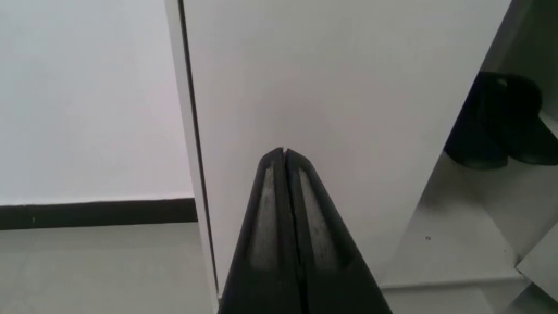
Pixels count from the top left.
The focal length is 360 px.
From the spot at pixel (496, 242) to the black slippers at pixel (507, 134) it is twenty-three centimetres.
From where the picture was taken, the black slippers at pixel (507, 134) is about forty-five centimetres away.
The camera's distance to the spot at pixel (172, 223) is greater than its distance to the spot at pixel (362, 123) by forty-three centimetres.
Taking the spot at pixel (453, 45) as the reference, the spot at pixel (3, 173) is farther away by thirty-four centimetres.
